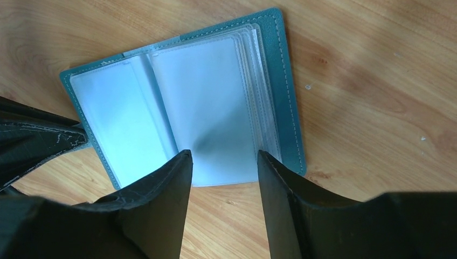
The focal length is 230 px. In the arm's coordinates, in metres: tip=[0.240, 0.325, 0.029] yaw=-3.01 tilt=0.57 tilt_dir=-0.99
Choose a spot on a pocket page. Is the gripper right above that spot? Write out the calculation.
Pocket page: at (205, 103)
Where the gripper would land: (219, 152)
Gap right in the picture ≈ -0.009 m
Gap up in the picture ≈ 0.033 m
Picture right, in the arm's axes = (cos(yaw), sin(yaw)) = (cos(-3.01), sin(-3.01)) = (-0.991, -0.131)
Picture up, in the arm's axes = (-sin(yaw), cos(yaw)) = (0.131, -0.991)
Move = gap right × picture right + gap up × picture up = -0.009 × (-0.991, -0.131) + 0.033 × (0.131, -0.991) = (0.013, -0.032) m
New position = tip + move = (0.240, 0.325) + (0.013, -0.032) = (0.253, 0.293) m
Distance to move = √(0.013² + (-0.032)²) = 0.035 m
Lined up (within 0.02 m)? 0.035 ≥ 0.02, so no
